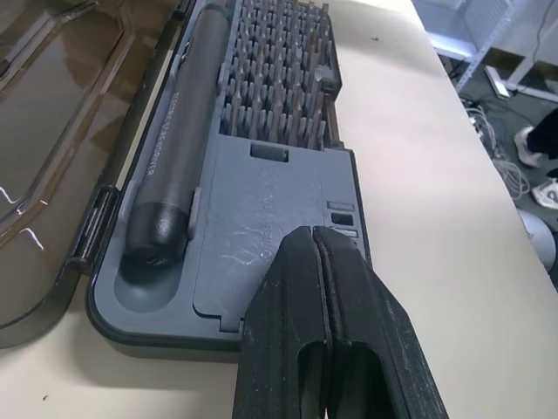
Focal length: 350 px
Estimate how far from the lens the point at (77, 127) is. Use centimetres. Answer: Around 13.0 centimetres.
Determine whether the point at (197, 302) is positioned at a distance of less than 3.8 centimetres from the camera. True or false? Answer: False.
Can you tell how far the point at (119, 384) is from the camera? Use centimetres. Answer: Around 8.8 centimetres.
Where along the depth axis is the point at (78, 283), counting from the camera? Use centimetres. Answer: Around 9.9 centimetres.
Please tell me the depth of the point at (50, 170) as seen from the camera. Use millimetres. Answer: Around 116 millimetres.
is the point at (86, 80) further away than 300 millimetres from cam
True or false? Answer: False.
